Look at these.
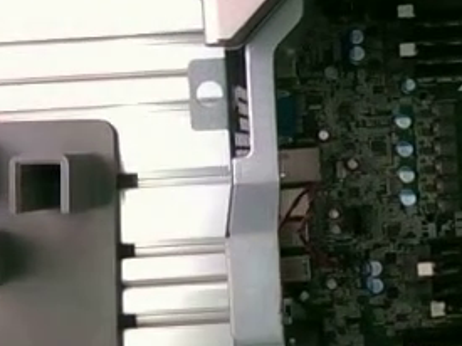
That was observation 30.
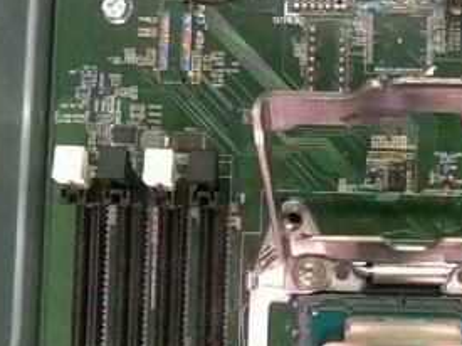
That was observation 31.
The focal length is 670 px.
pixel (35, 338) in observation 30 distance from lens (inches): 15.8
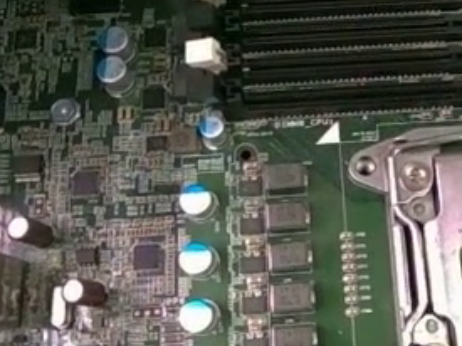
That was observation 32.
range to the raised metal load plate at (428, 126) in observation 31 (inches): 6.4
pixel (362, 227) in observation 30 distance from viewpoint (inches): 14.1
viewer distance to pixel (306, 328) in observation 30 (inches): 13.8
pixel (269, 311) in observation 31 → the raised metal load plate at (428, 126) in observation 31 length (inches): 2.4
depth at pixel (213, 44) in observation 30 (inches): 8.9
